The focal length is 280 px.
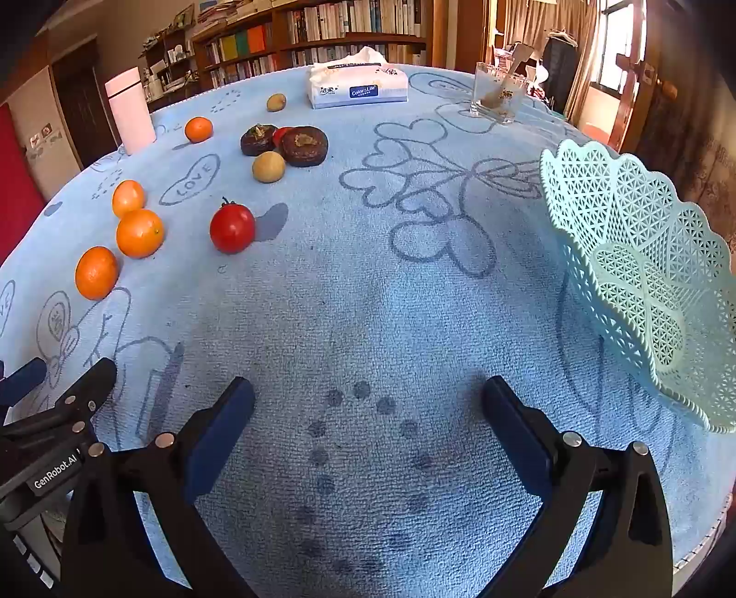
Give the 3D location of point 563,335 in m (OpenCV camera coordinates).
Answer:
(0.100, 0.017, 0.117)

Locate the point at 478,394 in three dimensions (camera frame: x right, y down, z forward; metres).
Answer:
(0.046, 0.038, 0.104)

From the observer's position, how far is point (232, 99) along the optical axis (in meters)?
0.355

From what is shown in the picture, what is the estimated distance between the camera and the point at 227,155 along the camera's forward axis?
0.235 meters

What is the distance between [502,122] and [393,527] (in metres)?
0.393

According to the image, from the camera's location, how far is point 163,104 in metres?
1.259

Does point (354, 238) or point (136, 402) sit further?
point (354, 238)

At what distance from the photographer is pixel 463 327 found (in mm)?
123

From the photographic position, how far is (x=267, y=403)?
4.16 inches

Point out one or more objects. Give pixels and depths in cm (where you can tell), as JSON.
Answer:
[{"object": "blue towel", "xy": [368, 285], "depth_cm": 13.8}, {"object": "mint lattice basket", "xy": [644, 258]}, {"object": "tissue box", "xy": [357, 90], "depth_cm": 27.9}, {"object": "clear glass holder", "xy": [497, 94]}]

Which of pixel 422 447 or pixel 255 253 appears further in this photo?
pixel 255 253

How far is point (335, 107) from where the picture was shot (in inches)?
11.40

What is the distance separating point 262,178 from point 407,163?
0.113 metres

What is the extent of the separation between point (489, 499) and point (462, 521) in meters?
0.013

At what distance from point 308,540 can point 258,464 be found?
0.116ft

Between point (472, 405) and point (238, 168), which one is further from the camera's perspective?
point (238, 168)

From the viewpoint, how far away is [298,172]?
0.664 feet

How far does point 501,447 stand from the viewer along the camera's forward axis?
0.295ft
